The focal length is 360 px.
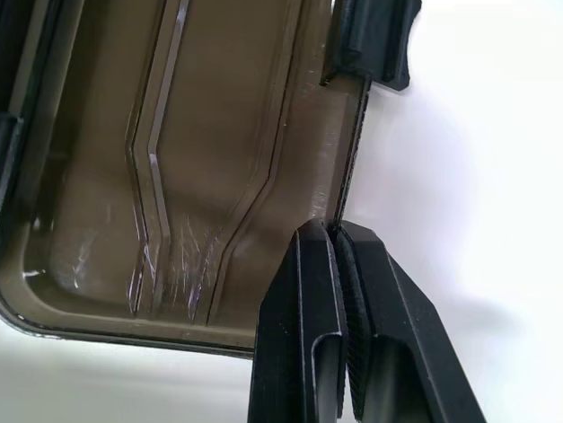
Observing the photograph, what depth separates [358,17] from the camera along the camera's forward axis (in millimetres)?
100

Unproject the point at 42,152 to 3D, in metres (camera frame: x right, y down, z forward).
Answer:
(-0.062, -0.015, 0.091)

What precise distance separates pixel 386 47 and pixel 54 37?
0.299 feet

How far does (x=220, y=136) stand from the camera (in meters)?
0.100

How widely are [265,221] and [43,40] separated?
0.072 m

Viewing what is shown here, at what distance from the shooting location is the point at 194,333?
0.307ft

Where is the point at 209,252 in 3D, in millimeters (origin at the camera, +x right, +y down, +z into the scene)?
(-20, 12, 98)

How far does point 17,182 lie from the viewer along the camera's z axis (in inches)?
3.41

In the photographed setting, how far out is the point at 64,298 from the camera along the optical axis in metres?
0.092

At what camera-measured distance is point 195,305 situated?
0.097 m

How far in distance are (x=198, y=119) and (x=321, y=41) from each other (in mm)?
45

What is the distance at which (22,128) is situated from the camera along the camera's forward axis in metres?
0.085

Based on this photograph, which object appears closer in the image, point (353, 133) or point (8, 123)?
point (8, 123)

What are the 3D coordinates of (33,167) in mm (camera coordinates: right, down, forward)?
(-64, -11, 89)

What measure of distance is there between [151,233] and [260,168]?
1.39 inches

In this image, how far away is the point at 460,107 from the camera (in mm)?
133

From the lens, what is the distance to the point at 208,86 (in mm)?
101

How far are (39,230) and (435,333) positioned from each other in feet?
0.315

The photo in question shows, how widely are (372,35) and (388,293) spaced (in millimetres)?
74
